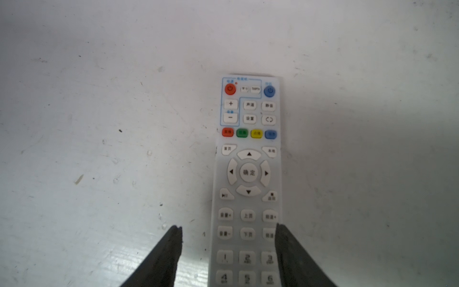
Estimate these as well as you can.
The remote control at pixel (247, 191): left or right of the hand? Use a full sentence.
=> From the hand's current position, the remote control at pixel (247, 191) is to the right.
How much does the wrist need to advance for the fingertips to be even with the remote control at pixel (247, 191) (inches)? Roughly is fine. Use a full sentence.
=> In the gripper's forward direction, the gap from the tips to the remote control at pixel (247, 191) measures 1in.
